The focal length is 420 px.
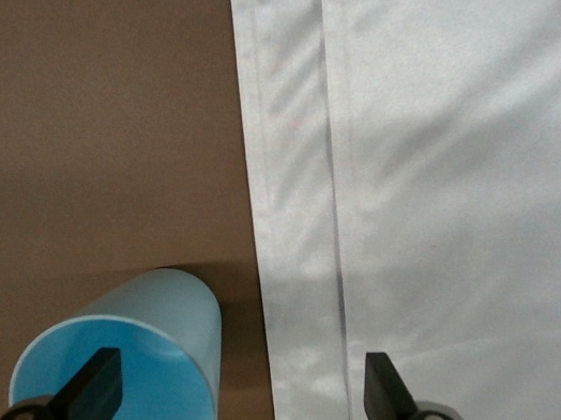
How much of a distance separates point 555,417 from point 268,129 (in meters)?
0.230

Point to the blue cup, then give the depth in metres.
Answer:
(162, 393), 0.208 metres

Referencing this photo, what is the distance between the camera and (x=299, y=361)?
9.17 inches

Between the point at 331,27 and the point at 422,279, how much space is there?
0.138 meters

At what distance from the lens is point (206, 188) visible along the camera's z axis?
21.7 cm

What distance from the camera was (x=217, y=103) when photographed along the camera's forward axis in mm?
209

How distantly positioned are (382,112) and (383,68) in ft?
0.069

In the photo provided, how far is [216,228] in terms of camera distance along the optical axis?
0.723ft

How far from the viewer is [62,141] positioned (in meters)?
0.212

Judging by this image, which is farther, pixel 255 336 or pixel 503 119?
pixel 255 336

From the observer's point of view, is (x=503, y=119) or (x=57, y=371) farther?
(x=503, y=119)

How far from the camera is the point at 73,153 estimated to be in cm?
21.3

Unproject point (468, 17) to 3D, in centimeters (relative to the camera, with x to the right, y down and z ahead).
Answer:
(9.0, -9.2, 20.0)

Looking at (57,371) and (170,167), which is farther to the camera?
(170,167)

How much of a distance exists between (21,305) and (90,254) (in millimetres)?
52

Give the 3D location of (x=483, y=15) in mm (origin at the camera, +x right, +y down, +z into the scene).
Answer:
(97, -93, 200)

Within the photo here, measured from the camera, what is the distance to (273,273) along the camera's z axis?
8.80 inches

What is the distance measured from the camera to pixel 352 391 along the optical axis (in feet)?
0.771
